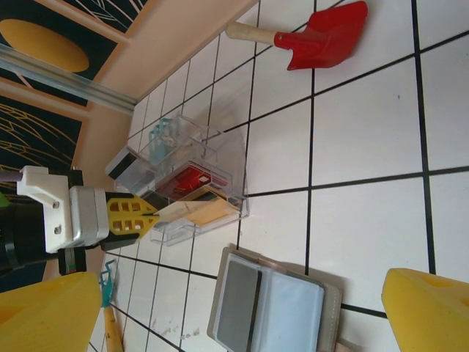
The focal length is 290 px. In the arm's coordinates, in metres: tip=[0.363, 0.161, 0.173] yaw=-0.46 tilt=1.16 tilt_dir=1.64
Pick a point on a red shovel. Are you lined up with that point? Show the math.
Red shovel: at (330, 37)
Spot straight below the gripper: (427, 299)
Error right in the image ≈ -0.016 m
Error up in the image ≈ 0.248 m
Image right, in the arm's axes = (cos(yaw), sin(yaw)) = (cos(-0.46), sin(-0.46)) = (0.896, -0.444)
Image up, in the arm's axes = (-sin(yaw), cos(yaw)) = (0.444, 0.896)
Move = error right × image right + error up × image up = -0.016 × (0.896, -0.444) + 0.248 × (0.444, 0.896) = (0.096, 0.229) m
Target = tip + move = (0.363, 0.161) + (0.096, 0.229) = (0.459, 0.390) m
Distance to move = √(0.096² + 0.229²) = 0.248 m
Lined up (within 0.02 m)? 0.248 ≥ 0.02, so no
